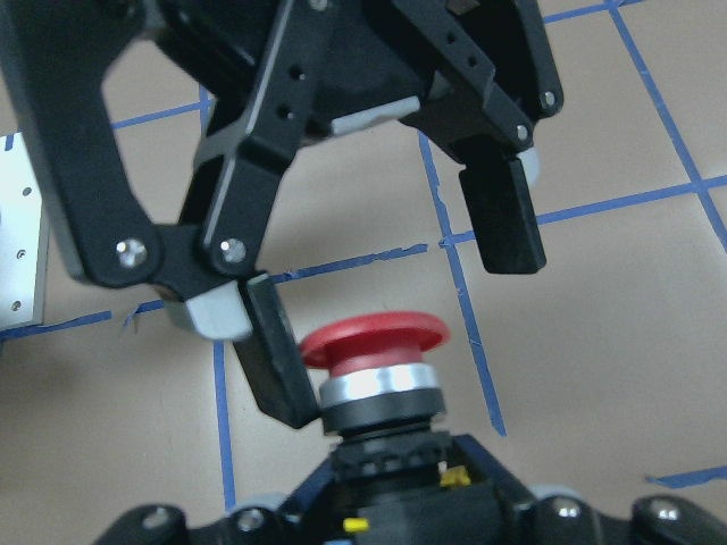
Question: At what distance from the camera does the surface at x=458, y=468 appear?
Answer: around 13.2cm

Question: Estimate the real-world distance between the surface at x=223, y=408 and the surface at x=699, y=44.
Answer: around 60.4cm

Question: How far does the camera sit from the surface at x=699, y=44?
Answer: around 54.7cm

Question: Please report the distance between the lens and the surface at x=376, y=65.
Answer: around 14.1cm

